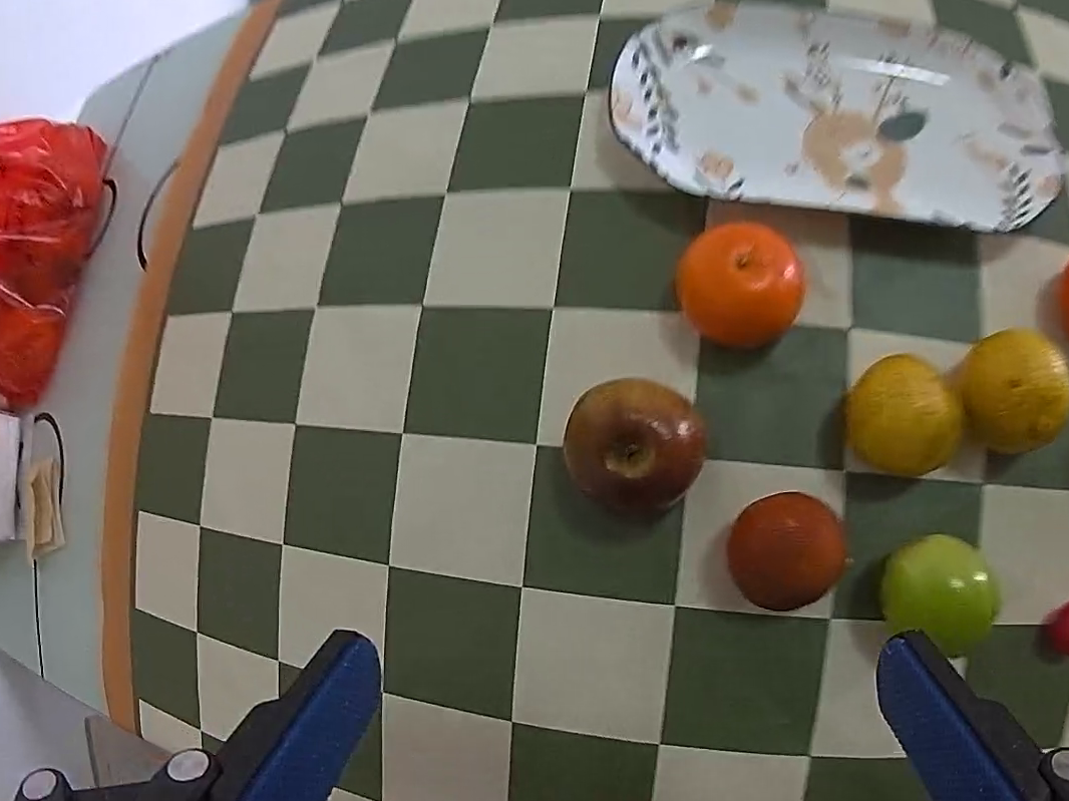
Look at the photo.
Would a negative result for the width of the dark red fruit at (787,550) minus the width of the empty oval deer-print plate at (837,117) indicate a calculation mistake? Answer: no
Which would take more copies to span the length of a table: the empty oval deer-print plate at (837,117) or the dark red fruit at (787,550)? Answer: the dark red fruit
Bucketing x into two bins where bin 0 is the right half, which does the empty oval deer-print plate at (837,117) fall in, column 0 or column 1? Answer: column 0
